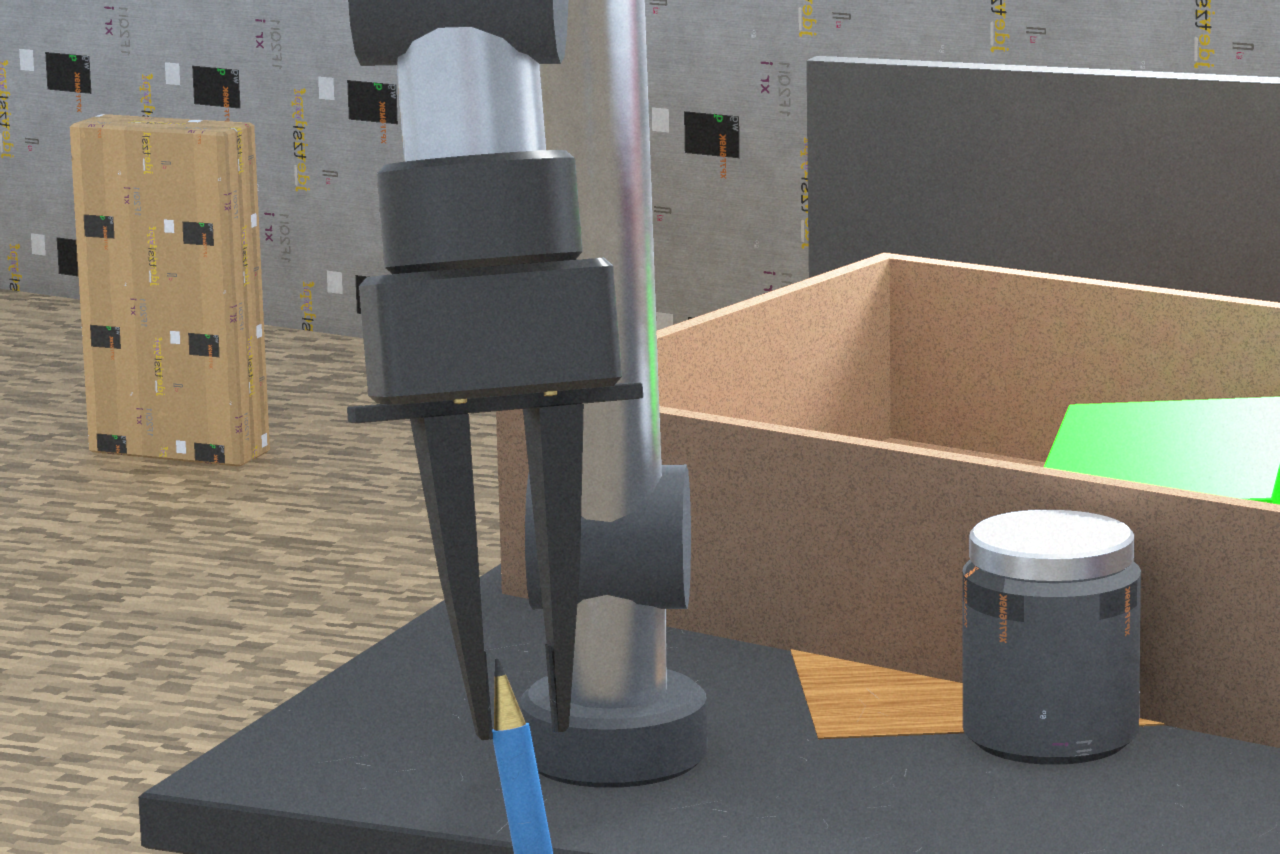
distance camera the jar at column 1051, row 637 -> Roughly 6.1 ft.
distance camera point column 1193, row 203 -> Roughly 8.5 ft.
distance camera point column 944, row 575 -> Roughly 6.6 ft.
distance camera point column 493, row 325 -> Roughly 4.7 ft.
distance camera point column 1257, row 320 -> Roughly 7.6 ft.
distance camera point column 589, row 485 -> Roughly 6.1 ft.
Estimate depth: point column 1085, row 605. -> The depth is 6.1 ft.
